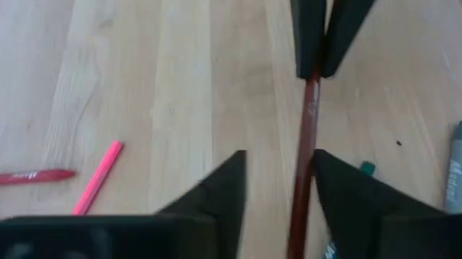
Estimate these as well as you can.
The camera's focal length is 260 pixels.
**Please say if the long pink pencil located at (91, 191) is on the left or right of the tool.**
left

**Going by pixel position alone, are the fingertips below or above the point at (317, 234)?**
above

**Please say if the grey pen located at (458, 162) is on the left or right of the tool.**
right

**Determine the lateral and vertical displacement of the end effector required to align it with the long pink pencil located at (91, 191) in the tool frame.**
12.7 centimeters left, 5.5 centimeters down

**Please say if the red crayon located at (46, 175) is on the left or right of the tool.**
left

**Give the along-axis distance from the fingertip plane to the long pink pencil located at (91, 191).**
5.5 centimeters

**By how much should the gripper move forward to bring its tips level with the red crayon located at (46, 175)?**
6.5 centimeters

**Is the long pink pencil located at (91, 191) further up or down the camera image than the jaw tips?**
down

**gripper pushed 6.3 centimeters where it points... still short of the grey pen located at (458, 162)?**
no

